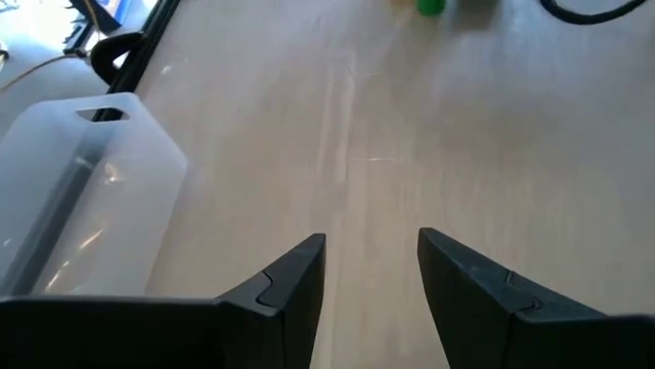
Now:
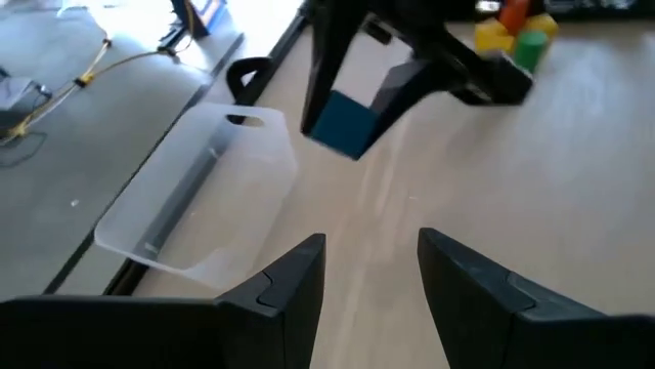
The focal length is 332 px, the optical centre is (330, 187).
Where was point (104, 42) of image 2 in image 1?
[1, 54]
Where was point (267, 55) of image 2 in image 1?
[140, 31]
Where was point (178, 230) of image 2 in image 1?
[52, 264]
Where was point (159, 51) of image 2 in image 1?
[66, 55]
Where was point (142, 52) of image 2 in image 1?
[49, 58]
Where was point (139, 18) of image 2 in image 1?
[35, 20]
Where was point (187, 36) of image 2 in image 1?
[95, 32]
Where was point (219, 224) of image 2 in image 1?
[101, 248]
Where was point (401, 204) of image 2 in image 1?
[309, 178]
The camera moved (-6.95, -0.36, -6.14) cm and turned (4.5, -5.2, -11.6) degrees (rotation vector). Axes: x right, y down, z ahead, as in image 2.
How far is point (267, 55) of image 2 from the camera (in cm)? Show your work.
Match in image 1: (140, 31)
Lens distortion: small
Without the rotation = (140, 31) rotated by (-4.5, 5.2, 11.6) degrees = (213, 38)
Parallax in x = 213 - 267 = -54 px
Pixels from centre = 213 - 330 = -117 px
Depth = (focal length * move right - pixels from centre * move ahead) / parallax = (332 * (-6.95) - (-117) * (-6.14)) / (-54) = (-2307.4 - 718.38) / (-54) = -3025.78 / (-54) = 56.0 cm
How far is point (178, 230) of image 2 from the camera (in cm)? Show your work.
Match in image 1: (52, 264)
Lens distortion: small
Without the rotation = (52, 264) rotated by (-4.5, 5.2, 11.6) degrees = (85, 234)
Parallax in x = 85 - 178 = -93 px
Pixels from centre = 85 - 330 = -245 px
Depth = (focal length * move right - pixels from centre * move ahead) / parallax = (332 * (-6.95) - (-245) * (-6.14)) / (-93) = (-2307.4 - 1504.3) / (-93) = -3811.7 / (-93) = 41.0 cm
